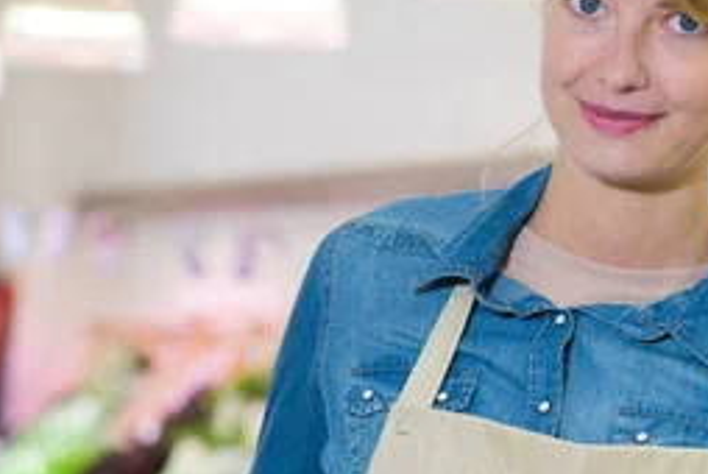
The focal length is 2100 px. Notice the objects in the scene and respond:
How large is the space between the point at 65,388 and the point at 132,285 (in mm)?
466

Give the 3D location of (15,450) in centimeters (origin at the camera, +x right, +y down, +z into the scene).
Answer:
(-117, 74, 738)

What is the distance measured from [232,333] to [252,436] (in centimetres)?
88

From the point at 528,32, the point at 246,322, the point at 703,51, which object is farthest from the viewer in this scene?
the point at 246,322

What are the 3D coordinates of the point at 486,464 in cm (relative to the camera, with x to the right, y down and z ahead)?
(11, 19, 173)

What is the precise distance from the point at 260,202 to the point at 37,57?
2.24 metres

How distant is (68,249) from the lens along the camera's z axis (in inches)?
322

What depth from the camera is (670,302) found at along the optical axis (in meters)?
1.76

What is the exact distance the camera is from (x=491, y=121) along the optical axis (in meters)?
6.32

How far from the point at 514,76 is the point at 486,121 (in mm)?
183

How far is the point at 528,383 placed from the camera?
1777mm

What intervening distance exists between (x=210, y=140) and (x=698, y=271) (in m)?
5.92

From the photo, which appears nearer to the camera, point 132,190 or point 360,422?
point 360,422

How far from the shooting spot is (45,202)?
8355 mm

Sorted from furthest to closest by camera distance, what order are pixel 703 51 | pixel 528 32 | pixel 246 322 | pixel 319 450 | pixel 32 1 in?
pixel 246 322, pixel 528 32, pixel 32 1, pixel 319 450, pixel 703 51

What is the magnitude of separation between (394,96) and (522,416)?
500 centimetres

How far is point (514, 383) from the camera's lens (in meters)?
1.79

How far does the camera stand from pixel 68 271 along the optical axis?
27.1 ft

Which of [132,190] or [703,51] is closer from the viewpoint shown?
[703,51]

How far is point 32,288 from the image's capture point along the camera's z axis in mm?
8281

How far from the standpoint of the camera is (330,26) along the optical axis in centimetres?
456

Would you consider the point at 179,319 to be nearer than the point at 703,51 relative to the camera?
No

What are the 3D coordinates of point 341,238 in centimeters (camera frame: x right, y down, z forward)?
(-1, 0, 193)
